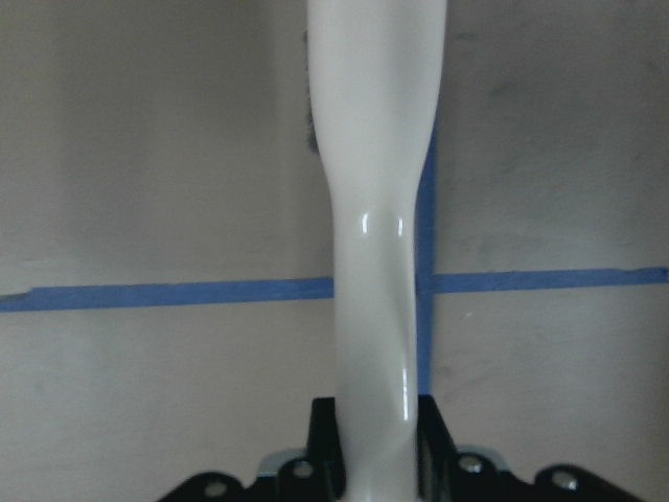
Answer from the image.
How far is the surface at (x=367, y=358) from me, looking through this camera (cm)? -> approx. 14.4cm
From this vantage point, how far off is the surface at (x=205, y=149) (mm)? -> approx. 189mm
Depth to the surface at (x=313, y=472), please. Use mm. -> approx. 111mm
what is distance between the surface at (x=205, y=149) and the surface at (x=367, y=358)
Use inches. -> approx. 4.1in
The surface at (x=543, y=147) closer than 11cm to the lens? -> no
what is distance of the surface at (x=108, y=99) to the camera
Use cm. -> approx. 18.0cm
